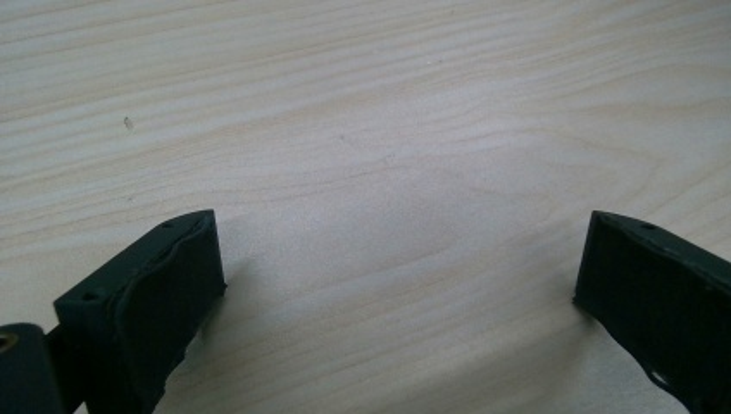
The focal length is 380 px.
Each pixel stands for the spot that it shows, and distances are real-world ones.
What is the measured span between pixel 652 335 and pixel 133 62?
0.170m

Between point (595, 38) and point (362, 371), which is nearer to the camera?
point (362, 371)

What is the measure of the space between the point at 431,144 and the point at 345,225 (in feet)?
0.125

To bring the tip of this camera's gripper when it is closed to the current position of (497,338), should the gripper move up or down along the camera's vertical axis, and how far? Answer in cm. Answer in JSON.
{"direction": "down", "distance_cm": 2.5}

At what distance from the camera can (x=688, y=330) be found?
6.0 centimetres

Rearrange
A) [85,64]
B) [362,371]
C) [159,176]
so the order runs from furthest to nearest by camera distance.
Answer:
[85,64], [159,176], [362,371]

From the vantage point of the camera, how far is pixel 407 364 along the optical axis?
90 mm

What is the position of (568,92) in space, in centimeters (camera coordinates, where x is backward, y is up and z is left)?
(-12.6, 3.9, -6.9)

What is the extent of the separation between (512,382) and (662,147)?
8.8 centimetres

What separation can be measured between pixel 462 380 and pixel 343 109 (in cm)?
8.7

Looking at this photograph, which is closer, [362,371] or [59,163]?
[362,371]

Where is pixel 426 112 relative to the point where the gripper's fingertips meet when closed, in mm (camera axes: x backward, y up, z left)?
(-9, 38, -11)

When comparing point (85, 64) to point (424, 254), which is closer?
point (424, 254)

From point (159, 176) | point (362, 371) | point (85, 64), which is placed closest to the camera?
point (362, 371)

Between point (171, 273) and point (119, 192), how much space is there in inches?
2.43

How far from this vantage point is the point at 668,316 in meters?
0.064

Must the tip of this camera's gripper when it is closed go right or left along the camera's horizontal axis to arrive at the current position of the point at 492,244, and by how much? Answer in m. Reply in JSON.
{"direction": "right", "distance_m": 0.025}

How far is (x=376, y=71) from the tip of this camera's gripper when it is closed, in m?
0.058

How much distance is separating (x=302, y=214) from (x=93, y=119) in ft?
0.265

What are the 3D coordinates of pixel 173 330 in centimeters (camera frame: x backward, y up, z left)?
(-6.7, -2.2, 3.5)

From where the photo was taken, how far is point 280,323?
0.309 feet

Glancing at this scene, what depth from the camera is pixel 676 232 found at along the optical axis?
10.3 cm

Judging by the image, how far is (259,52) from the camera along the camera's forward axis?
0.136 meters

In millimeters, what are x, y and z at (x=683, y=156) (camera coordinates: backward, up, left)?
(-114, 16, -98)

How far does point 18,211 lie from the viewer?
11.0cm

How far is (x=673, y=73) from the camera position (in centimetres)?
13.0

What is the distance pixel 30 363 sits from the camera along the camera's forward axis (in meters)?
0.049
